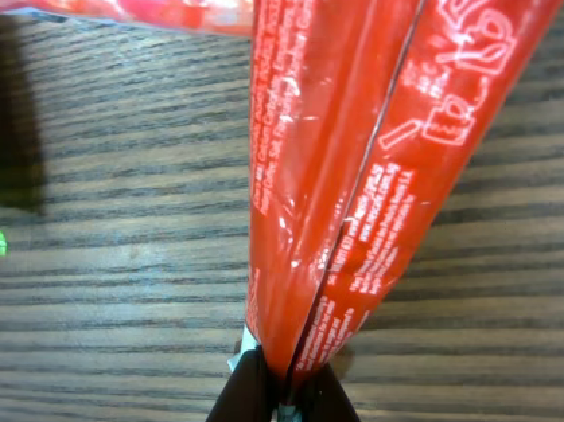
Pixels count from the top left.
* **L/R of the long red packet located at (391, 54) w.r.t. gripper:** Right.
